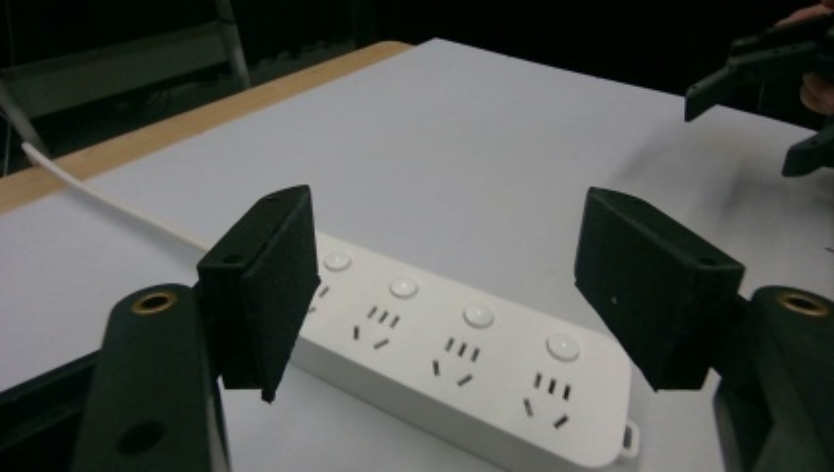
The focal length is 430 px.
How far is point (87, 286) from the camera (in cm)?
26.9
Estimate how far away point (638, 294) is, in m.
0.088
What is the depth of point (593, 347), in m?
0.205
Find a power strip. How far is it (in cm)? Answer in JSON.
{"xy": [494, 374], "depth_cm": 19.3}
